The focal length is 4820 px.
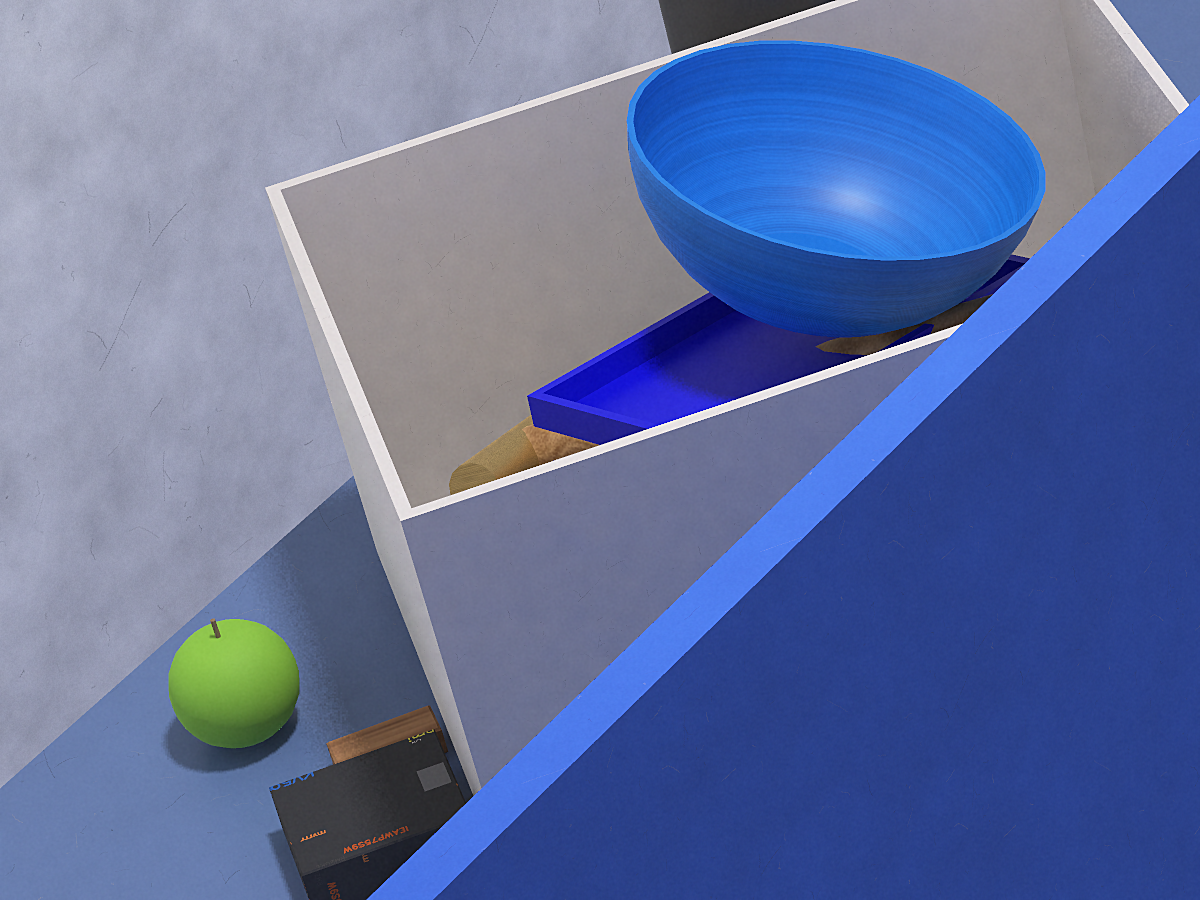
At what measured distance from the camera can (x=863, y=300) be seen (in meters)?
2.117

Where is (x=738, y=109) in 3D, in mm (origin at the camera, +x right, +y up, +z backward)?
(65, 159, -2251)

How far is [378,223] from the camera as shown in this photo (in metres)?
2.304

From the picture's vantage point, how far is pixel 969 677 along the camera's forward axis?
5.528 feet

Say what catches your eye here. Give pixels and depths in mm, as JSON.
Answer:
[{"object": "bowl", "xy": [829, 183], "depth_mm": 2261}]

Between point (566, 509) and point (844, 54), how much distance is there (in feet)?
1.035

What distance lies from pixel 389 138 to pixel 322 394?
164 millimetres

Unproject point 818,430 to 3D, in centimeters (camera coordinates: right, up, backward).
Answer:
(9.4, 0.8, -206.9)

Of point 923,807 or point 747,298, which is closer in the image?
point 923,807

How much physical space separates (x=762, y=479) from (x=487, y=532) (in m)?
0.122

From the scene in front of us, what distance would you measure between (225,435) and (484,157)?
657 millimetres

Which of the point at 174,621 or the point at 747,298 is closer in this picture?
the point at 747,298

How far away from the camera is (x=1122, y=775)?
5.842ft

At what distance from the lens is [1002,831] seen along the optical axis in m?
1.725

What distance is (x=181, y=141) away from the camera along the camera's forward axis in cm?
283.2

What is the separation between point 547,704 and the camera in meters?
2.109

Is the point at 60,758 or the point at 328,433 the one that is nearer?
the point at 60,758

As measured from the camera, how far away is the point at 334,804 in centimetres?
220.5
